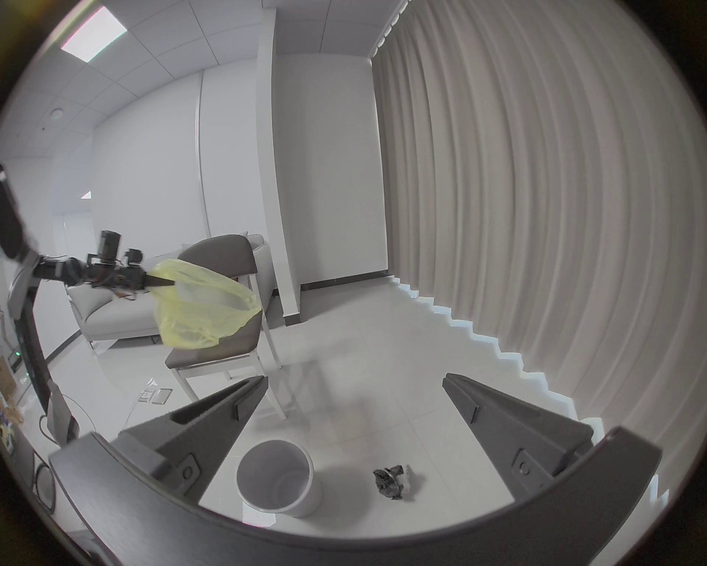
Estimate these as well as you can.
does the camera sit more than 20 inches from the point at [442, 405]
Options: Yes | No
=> Yes
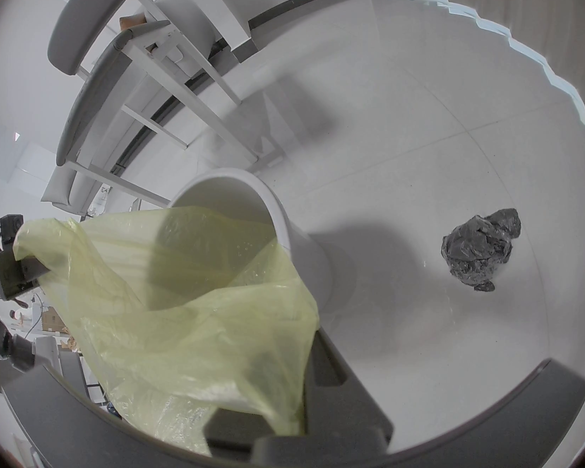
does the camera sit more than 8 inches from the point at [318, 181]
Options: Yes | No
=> Yes
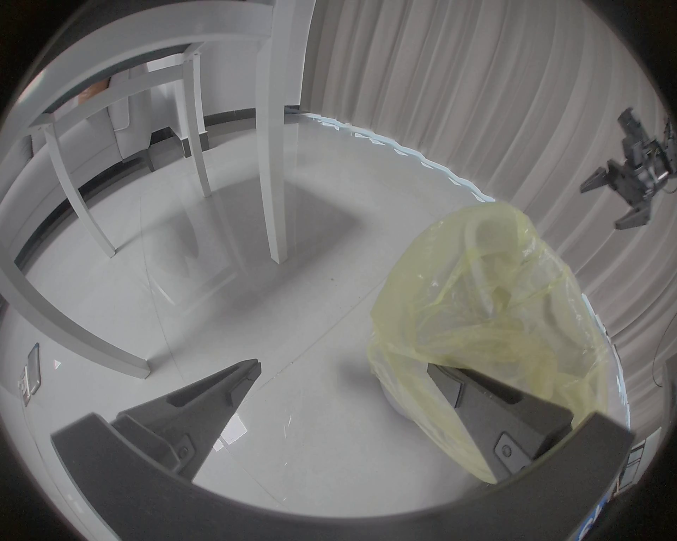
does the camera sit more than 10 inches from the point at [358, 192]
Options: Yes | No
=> Yes
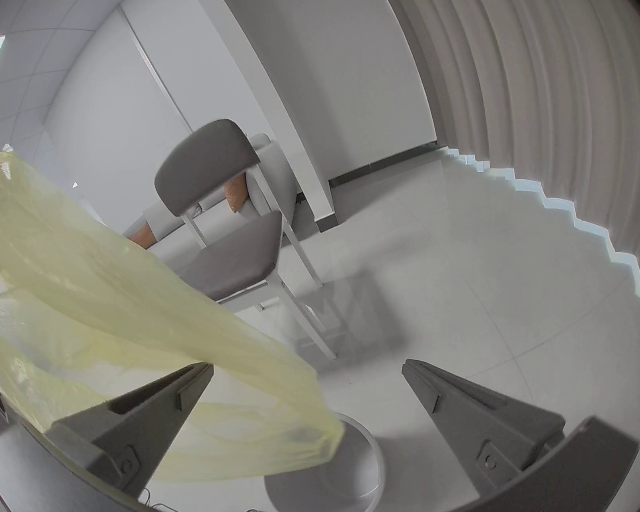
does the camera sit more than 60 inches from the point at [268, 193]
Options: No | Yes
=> No
